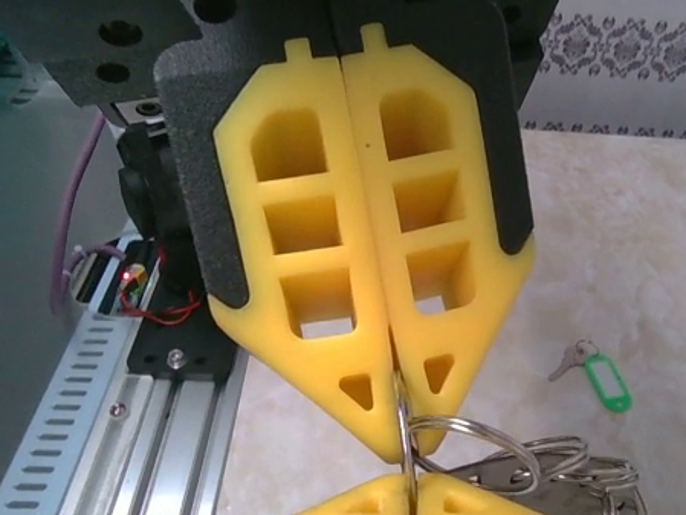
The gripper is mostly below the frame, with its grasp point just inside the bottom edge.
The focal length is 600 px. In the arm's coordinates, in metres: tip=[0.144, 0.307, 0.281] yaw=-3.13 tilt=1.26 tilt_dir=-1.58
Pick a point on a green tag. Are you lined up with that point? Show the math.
Green tag: at (614, 395)
Where the gripper would land if lowered vertically: below the picture
Offset right in the picture: about 0.166 m
Offset up in the picture: about 0.209 m
Picture right, in the arm's axes = (cos(yaw), sin(yaw)) = (cos(-3.13), sin(-3.13)) = (-1.000, -0.012)
Picture up, in the arm's axes = (-sin(yaw), cos(yaw)) = (0.012, -1.000)
Move = offset right * picture right + offset up * picture up = 0.166 * (-1.000, -0.012) + 0.209 * (0.012, -1.000) = (-0.163, -0.211) m
Goal = tip + move = (0.144, 0.307) + (-0.163, -0.211) = (-0.019, 0.096) m
Length of the move = sqrt((-0.163)^2 + (-0.211)^2) = 0.267 m
Lined up (within 0.02 m)? 0.267 >= 0.02, so no
